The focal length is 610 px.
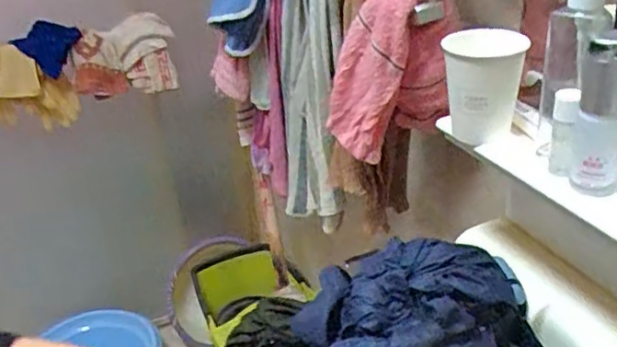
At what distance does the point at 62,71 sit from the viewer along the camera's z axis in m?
1.647

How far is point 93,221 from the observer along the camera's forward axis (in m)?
1.869

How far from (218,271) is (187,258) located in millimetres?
121

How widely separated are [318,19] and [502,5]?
0.288m

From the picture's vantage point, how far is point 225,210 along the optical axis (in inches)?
69.92

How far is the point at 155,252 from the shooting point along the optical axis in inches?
75.26

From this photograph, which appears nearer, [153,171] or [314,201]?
[314,201]

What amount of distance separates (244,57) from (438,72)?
0.450 m

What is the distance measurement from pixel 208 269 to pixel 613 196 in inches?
58.98

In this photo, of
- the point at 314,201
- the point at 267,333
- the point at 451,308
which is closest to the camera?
the point at 451,308

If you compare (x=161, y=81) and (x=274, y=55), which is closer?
(x=274, y=55)

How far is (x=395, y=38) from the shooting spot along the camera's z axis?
63.4cm

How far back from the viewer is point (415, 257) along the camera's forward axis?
566mm

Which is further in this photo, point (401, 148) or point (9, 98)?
point (9, 98)

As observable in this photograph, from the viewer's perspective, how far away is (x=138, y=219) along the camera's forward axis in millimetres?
1844

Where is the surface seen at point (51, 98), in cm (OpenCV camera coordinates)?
(-64.6, -19.0, 154.5)

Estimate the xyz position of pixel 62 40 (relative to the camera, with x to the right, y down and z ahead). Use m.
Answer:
(-0.613, -0.330, 1.521)

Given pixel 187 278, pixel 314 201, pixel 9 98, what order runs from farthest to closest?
1. pixel 187 278
2. pixel 9 98
3. pixel 314 201

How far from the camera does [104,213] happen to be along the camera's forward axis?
1.837 metres

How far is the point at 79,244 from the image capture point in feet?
6.295

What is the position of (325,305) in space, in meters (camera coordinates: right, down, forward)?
(0.017, 0.137, 0.635)

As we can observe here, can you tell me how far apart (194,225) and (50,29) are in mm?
678

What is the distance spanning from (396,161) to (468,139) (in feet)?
0.660
